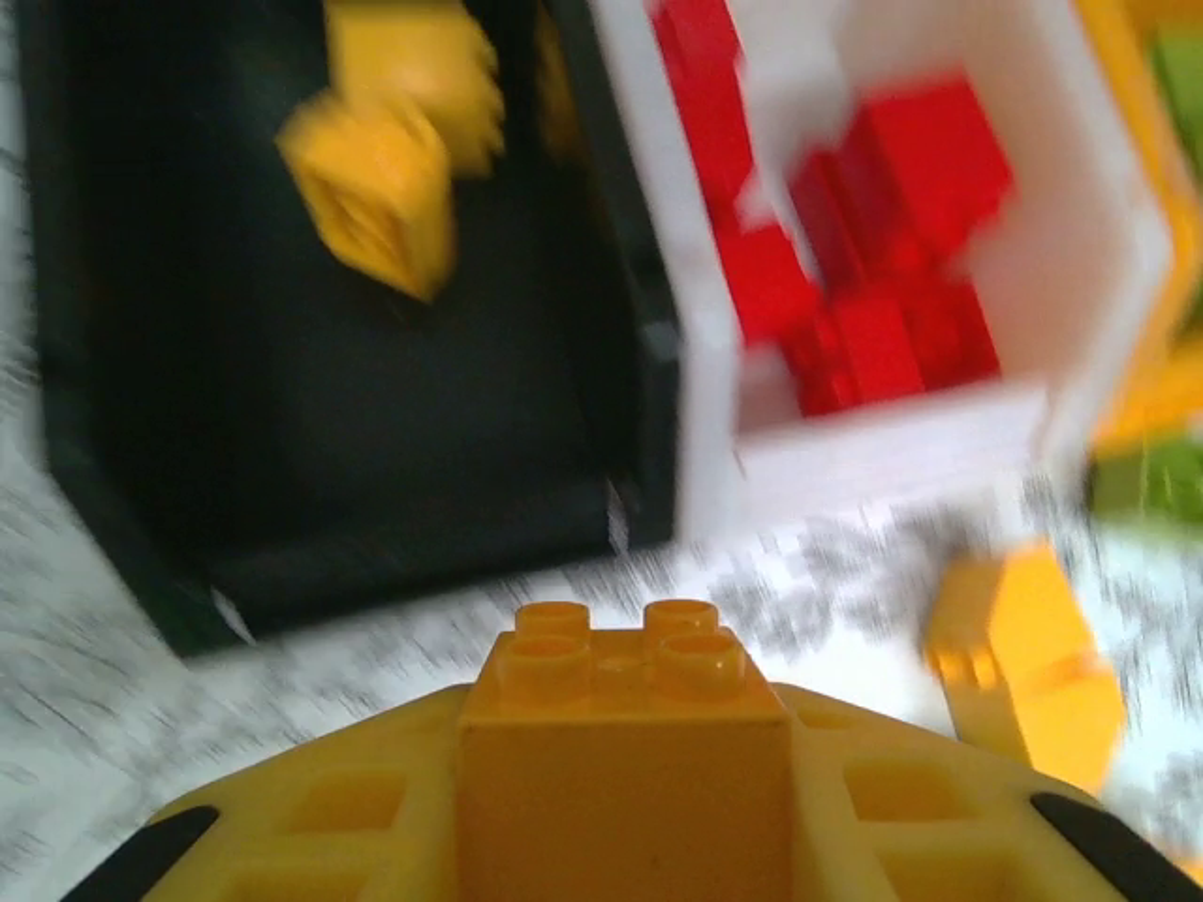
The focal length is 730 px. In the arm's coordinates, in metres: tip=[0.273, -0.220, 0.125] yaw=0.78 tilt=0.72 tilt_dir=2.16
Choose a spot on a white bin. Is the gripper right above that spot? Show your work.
White bin: pixel (1072, 267)
Spot straight below the gripper: (621, 720)
Offset right in the image ≈ 0.125 m
Offset up in the image ≈ 0.100 m
Image right, in the arm's axes = (cos(yaw), sin(yaw)) = (cos(0.78), sin(0.78)) = (0.711, 0.703)
Image up, in the arm's axes = (-sin(yaw), cos(yaw)) = (-0.703, 0.711)
Move = offset right · image right + offset up · image up = 0.125 · (0.711, 0.703) + 0.100 · (-0.703, 0.711) = (0.019, 0.159) m
Target = tip + move = (0.273, -0.220) + (0.019, 0.159) = (0.292, -0.061) m
Distance to move = √(0.019² + 0.159²) = 0.160 m
Lined up (within 0.02 m)? 0.160 ≥ 0.02, so no
